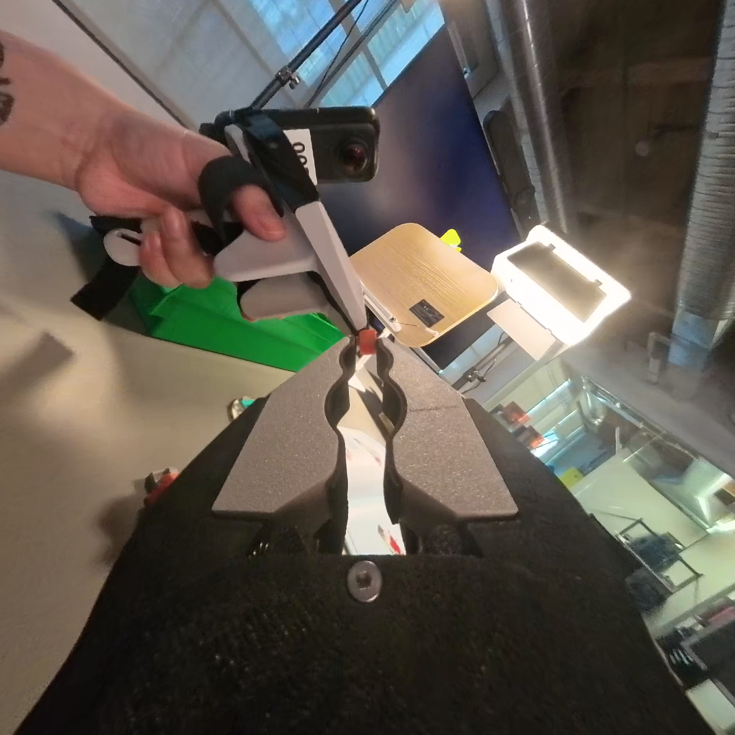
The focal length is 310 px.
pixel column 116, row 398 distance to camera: 0.21 meters
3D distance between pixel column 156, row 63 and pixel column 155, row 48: 0.07 meters
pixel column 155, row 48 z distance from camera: 1.95 meters
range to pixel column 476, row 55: 2.48 meters
